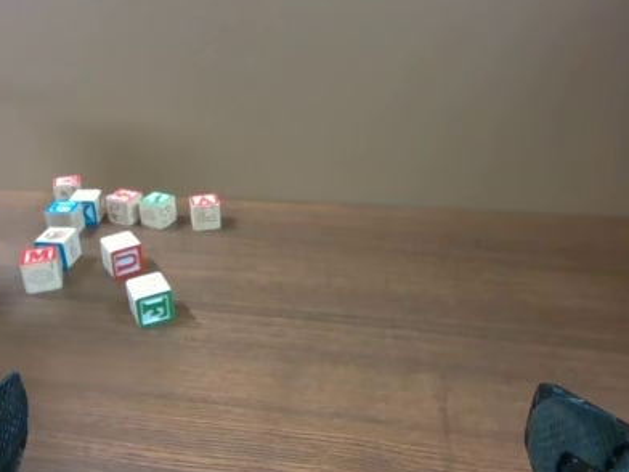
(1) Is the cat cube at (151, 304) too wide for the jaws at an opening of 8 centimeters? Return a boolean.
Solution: False
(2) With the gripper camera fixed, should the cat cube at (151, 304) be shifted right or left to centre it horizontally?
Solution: right
